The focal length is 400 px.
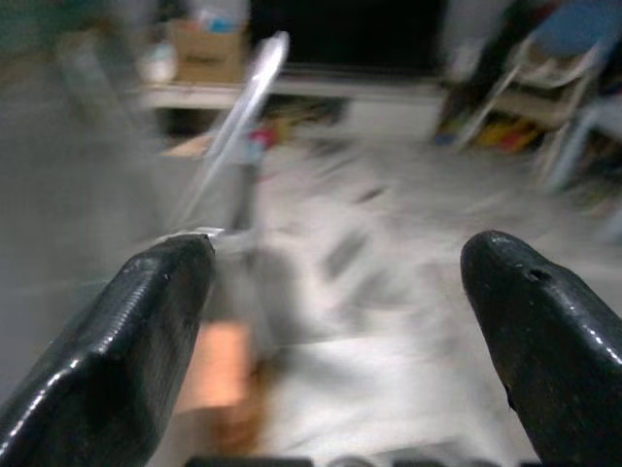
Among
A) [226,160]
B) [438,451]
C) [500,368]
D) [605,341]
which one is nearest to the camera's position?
[605,341]

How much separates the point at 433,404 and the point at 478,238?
987 mm

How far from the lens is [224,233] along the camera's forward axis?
0.807 meters

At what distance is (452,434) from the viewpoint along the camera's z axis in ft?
2.963

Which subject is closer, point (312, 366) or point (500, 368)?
point (500, 368)

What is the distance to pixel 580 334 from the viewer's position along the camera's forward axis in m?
0.062

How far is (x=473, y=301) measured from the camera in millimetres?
97

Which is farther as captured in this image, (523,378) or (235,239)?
(235,239)

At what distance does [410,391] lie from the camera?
97.7 cm

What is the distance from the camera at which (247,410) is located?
79.4 cm

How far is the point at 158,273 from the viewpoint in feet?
0.232

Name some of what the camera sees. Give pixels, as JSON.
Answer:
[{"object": "low white cabinet", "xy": [389, 102]}]

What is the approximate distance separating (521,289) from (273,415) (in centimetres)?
92.5

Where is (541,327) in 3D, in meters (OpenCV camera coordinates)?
(0.040, 0.017, 0.070)

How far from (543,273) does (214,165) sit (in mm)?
705

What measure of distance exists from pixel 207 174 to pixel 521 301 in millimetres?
712

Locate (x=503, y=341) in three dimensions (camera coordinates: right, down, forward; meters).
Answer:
(0.039, 0.022, 0.082)

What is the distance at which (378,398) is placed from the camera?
954 millimetres
